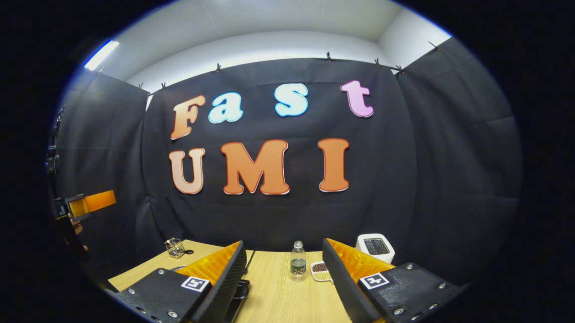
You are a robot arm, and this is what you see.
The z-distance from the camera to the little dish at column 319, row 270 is 53.1 centimeters.
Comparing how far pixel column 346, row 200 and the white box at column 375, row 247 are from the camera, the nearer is the white box at column 375, row 247.
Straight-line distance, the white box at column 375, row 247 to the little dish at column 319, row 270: 26.9 centimeters.
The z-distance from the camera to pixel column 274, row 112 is 90.2 centimeters.
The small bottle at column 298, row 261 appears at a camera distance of 48.0 centimeters.
